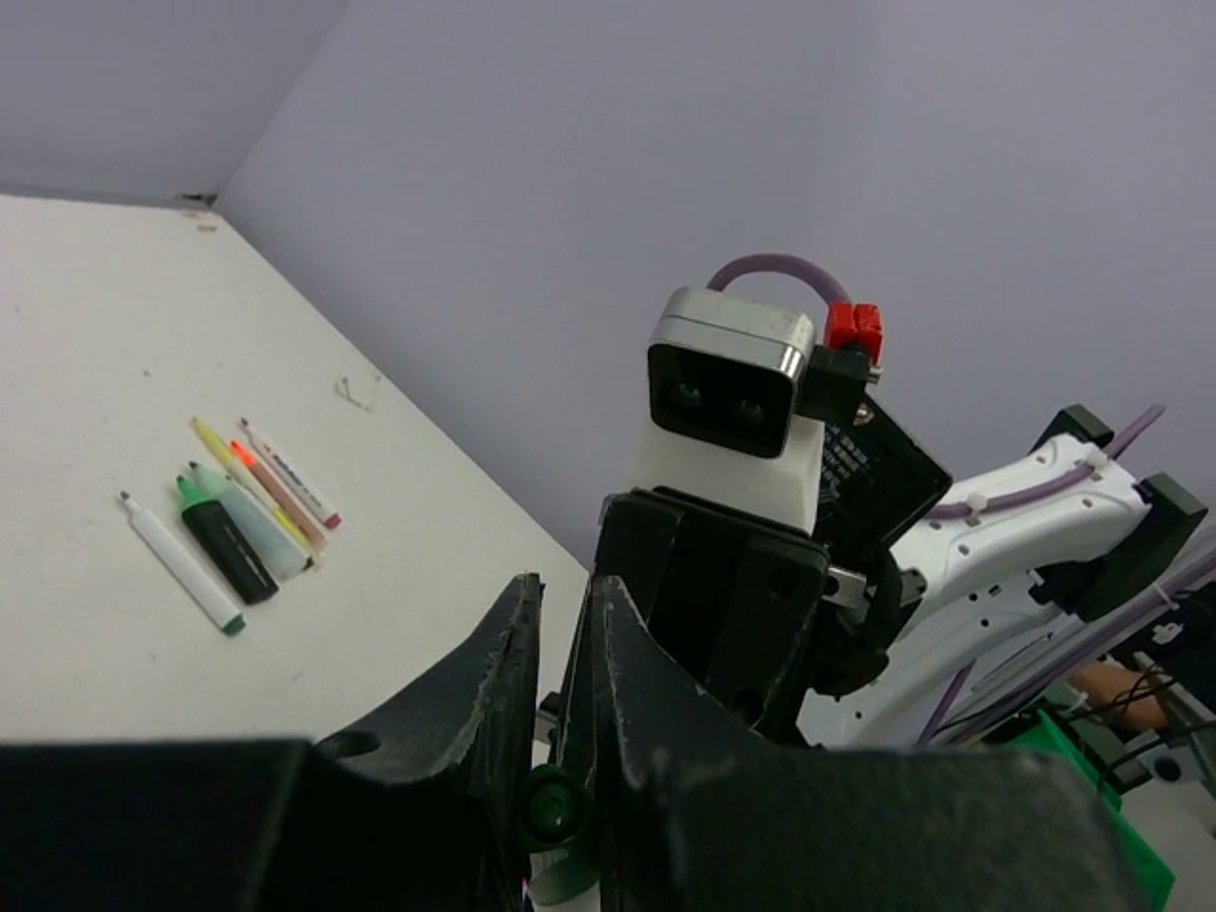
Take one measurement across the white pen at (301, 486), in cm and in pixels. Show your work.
Actual span ≈ 11.5 cm
Endpoints: (241, 419), (336, 526)
Apparent span = √((336 - 241)² + (526 - 419)²) = 143 px
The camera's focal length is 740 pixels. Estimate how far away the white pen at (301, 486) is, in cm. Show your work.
Distance = focal length × actual span / apparent span = 740 × 11.5 / 143 = 59.5 cm
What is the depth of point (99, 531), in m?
0.42
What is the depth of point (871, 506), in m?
0.30
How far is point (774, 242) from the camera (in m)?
0.77
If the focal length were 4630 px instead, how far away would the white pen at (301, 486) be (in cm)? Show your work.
Distance = focal length × actual span / apparent span = 4630 × 11.5 / 143 = 372.3 cm
